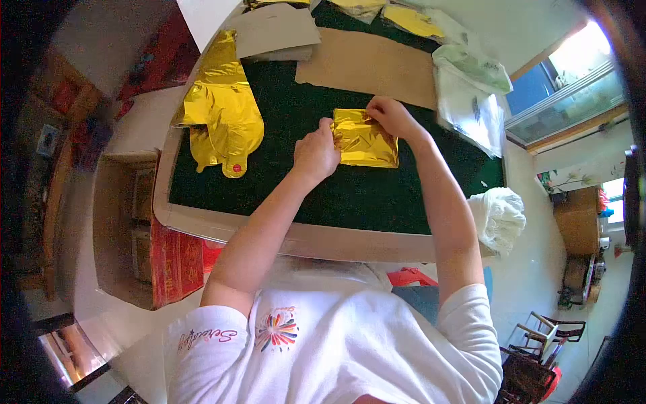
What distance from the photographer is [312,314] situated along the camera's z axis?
234 mm

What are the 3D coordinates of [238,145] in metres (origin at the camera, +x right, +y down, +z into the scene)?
(-0.160, -0.101, 0.350)

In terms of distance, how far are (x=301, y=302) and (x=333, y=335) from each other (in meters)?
0.066

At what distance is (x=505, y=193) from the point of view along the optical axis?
1.312 ft

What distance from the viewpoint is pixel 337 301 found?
259 mm

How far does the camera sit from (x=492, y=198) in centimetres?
36.7

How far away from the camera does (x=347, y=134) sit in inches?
14.89

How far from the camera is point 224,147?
350 mm

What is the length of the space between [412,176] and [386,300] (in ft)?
0.805

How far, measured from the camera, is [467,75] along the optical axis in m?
0.419

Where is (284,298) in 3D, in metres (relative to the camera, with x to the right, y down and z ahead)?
(-0.057, 0.138, 0.263)

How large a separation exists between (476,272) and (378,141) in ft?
0.967

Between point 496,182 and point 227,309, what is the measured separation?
677 mm

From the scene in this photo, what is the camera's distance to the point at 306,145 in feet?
1.006

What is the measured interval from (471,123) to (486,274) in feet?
2.547

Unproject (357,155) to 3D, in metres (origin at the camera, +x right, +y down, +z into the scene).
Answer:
(0.060, -0.082, 0.376)

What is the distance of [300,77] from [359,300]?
44.0 centimetres

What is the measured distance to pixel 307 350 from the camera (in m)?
0.184
